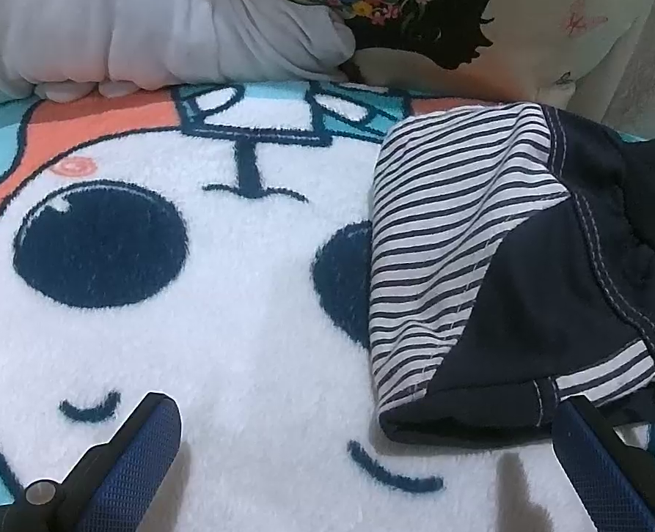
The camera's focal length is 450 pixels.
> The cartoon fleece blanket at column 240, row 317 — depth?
Approximately 17.6 cm
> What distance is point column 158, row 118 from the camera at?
Approximately 28.5 cm
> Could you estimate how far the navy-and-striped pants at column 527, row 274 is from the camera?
Approximately 14.9 cm
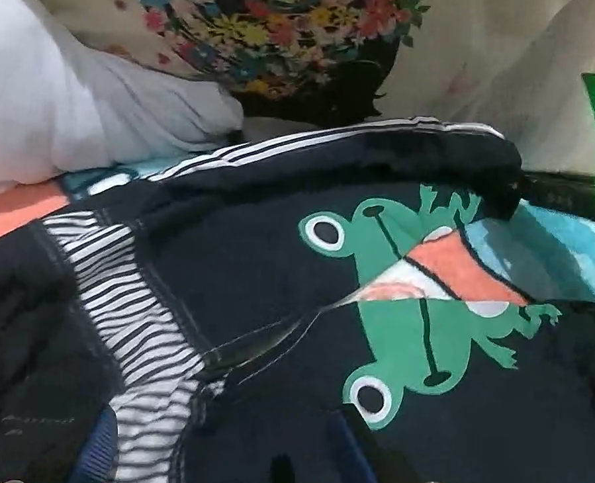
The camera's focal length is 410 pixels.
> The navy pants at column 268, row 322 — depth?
Approximately 19.6 cm
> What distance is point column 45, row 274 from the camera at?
Approximately 16.8 cm
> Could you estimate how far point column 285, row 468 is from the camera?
Approximately 14.3 cm
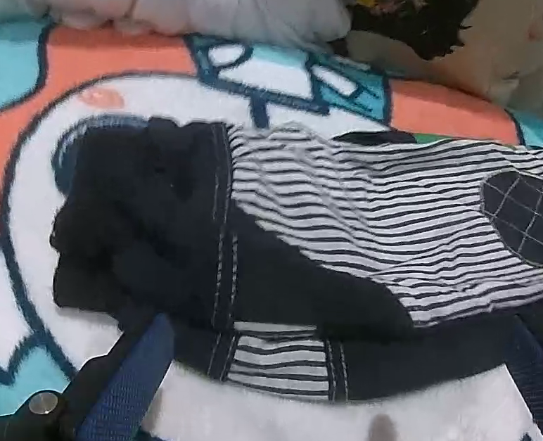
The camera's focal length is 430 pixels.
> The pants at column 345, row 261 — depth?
Approximately 19.7 cm
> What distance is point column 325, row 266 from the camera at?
Approximately 18.8 cm
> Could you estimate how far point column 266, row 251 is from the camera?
Approximately 17.5 cm
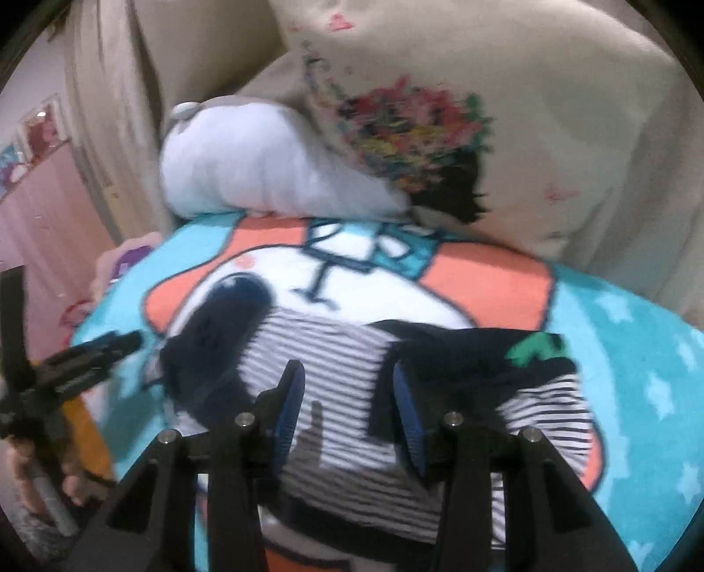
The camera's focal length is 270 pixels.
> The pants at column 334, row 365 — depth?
Approximately 18.1 cm
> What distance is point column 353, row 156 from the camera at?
Approximately 27.0 cm
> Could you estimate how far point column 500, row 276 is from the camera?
Approximately 24.1 cm
